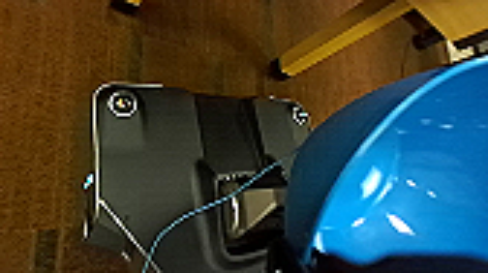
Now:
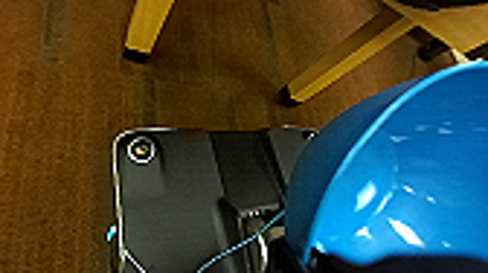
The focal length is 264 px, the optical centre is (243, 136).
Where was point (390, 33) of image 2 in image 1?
[387, 13]
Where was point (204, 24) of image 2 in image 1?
out of view
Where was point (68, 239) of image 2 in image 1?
[45, 187]
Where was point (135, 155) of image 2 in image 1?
[115, 108]
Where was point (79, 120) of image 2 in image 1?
[60, 68]
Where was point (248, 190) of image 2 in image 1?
[227, 154]
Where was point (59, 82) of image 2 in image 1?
[39, 25]
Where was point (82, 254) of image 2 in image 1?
[59, 202]
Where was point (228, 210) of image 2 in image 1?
[205, 171]
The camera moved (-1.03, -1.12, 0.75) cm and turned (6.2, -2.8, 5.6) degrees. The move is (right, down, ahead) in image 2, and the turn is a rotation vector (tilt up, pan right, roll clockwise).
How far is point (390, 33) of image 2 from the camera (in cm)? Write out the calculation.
Same point in image 1: (387, 13)
Lens distortion: small
With the camera's turn undone = (387, 13) rotated by (-6.2, 2.8, -5.6) degrees = (386, 30)
Shift in x = 386 − 390 = -4 px, too small to triangulate
Estimated depth ≈ 83.4 cm
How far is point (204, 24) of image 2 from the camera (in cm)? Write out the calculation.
Same point in image 1: out of view, so can't triangulate
Estimated depth ≈ 115.3 cm
